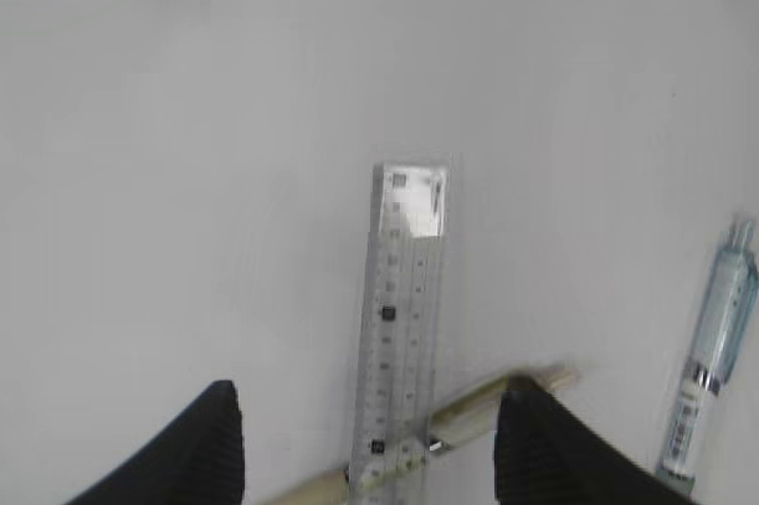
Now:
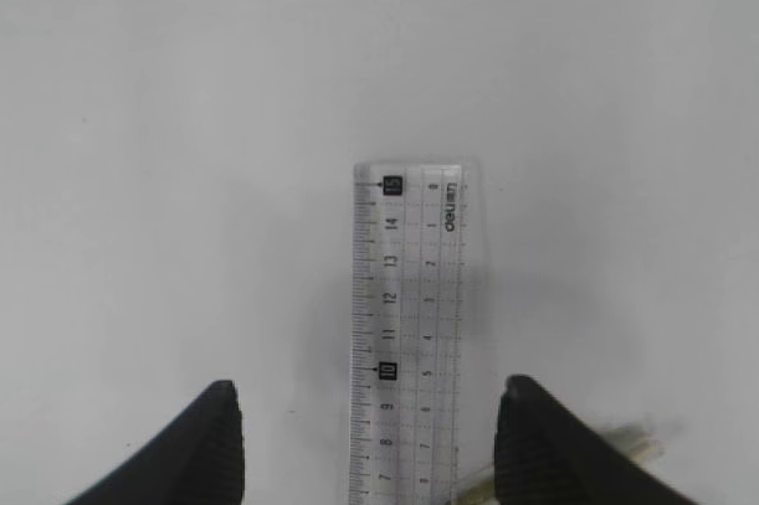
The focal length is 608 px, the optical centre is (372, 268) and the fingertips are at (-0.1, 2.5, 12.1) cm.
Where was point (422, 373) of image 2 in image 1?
[413, 316]
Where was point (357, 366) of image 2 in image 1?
[365, 310]
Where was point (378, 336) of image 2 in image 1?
[382, 288]
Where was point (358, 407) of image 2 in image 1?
[365, 341]
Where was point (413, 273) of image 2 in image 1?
[410, 244]
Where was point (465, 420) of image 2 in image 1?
[441, 351]
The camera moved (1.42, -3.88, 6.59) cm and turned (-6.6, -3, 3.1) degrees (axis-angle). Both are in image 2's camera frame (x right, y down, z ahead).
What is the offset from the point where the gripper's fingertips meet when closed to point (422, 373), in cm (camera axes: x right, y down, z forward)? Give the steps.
Match in image 1: (413, 316)
Lens distortion: small
Without the rotation = (413, 316) rotated by (6.6, 3, -3.1) degrees = (446, 243)
Parallax in y = 243 − 373 = -130 px
Pixels from centre = 243 − 268 = -25 px
Depth = (focal length × move down − pixels from centre × move ahead) / parallax = (608 × (-3.88) − (-25) × 6.59) / (-130) = (-2359.04 − (-164.75)) / (-130) = -2194.29 / (-130) = 16.9 cm
Right of the camera = (x − centre x) × depth / focal length = (422 − 372) × 16.9 / 608 = 1.4 cm
Down from the camera = (y − centre y) × depth / focal length = (373 − 268) × 16.9 / 608 = 2.9 cm
Offset = (right, down, depth) − fingertips = (1.4, 2.9, 16.9) − (-0.1, 2.5, 12.1) = (1.5, 0.4, 4.8) cm
Between the fingers? no
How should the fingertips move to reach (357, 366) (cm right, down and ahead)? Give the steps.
Match in image 1: (365, 310)
Lens distortion: small
Without the rotation = (365, 310) rotated by (6.6, 3, -3.1) degrees = (397, 239)
Parallax in y = 239 − 366 = -127 px
Pixels from centre = 239 − 268 = -29 px
Depth = (focal length × move down − pixels from centre × move ahead) / parallax = (608 × (-3.88) − (-29) × 6.59) / (-127) = (-2359.04 − (-191.11)) / (-127) = -2167.93 / (-127) = 17.1 cm
Right of the camera = (x − centre x) × depth / focal length = (357 − 372) × 17.1 / 608 = -0.4 cm
Down from the camera = (y − centre y) × depth / focal length = (366 − 268) × 17.1 / 608 = 2.8 cm
Offset = (right, down, depth) − fingertips = (-0.4, 2.8, 17.1) − (-0.1, 2.5, 12.1) = (-0.3, 0.3, 5.0) cm
Between the fingers? no
